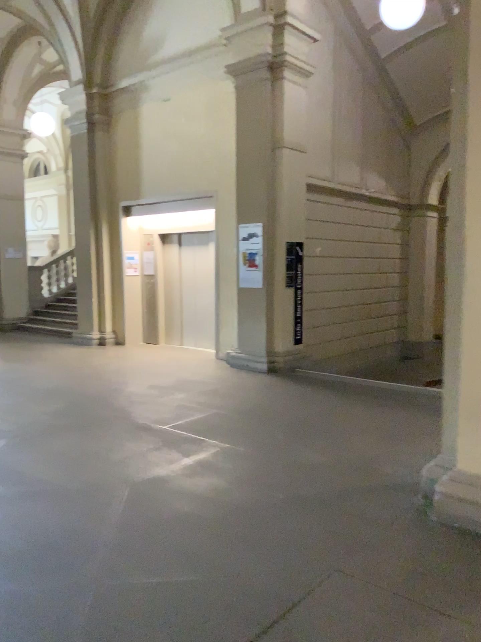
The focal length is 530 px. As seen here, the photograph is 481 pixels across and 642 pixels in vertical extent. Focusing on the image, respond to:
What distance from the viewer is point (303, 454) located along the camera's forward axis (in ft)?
13.6

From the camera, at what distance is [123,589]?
2.42 metres

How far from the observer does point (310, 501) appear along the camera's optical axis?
10.8 ft

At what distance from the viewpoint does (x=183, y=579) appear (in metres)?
2.50

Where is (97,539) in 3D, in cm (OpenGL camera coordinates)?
(-77, -118, -286)

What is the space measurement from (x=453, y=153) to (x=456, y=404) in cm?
149

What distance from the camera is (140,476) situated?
12.2 ft

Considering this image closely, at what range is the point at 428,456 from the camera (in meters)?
4.08

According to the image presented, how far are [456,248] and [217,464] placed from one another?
221cm

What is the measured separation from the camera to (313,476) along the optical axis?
3693mm

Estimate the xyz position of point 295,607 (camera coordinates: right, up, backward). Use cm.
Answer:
(23, -124, -230)

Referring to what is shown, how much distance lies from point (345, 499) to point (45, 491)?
194cm

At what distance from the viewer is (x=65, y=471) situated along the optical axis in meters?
3.82

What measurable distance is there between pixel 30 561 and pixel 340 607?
1515mm

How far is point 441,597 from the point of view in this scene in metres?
2.34

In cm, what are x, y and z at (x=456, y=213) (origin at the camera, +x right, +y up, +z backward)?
(125, 62, -311)

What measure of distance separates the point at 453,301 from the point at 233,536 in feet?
5.99
